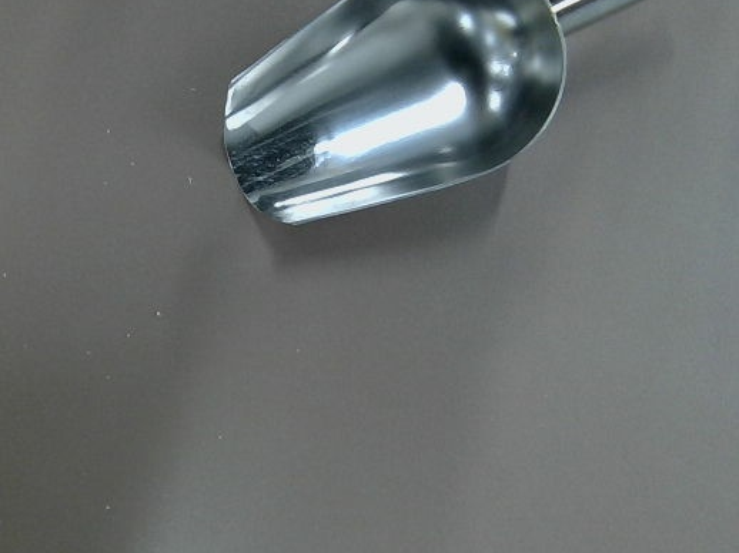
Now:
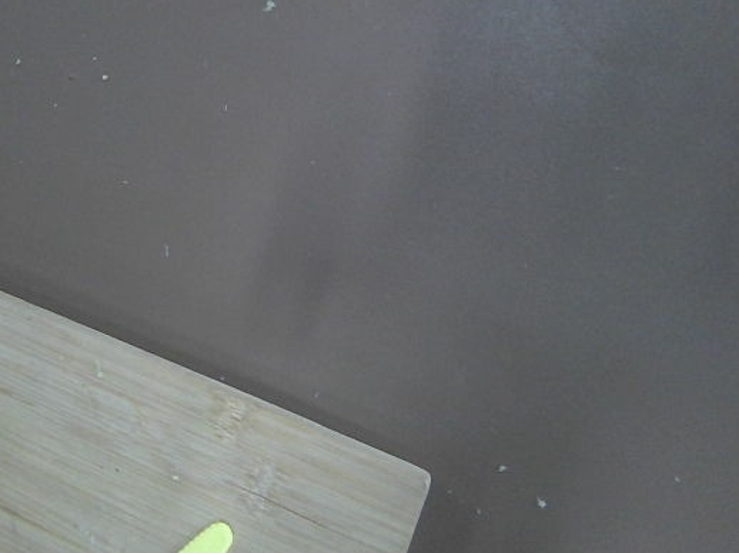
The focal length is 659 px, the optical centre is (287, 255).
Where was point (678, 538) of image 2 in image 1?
[2, 324]
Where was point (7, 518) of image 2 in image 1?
out of view
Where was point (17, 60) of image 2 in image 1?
out of view
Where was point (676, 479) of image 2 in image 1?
[4, 274]
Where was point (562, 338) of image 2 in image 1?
out of view
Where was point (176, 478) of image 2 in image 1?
out of view
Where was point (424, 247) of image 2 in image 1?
out of view
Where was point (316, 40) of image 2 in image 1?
out of view
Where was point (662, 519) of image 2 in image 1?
out of view
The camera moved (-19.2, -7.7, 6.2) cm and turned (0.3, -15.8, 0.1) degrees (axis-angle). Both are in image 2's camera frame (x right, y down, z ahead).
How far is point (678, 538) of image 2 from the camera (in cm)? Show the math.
In image 1: (2, 324)
Lens distortion: small
With the camera's turn undone = (2, 324) rotated by (-0.3, 15.8, -0.1) degrees = (199, 323)
Disparity in x = 199 - 678 = -479 px
Pixels from centre = 199 - 287 = -88 px
Depth = (focal length * move right - pixels from centre * move ahead) / disparity = (659 * (-19.2) - (-88) * 6.2) / (-479) = (-12652.8 - (-545.6)) / (-479) = -12107.2 / (-479) = 25.3 cm
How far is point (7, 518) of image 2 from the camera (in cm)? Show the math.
In image 1: out of view, so can't triangulate
Depth by eye: about 29.5 cm
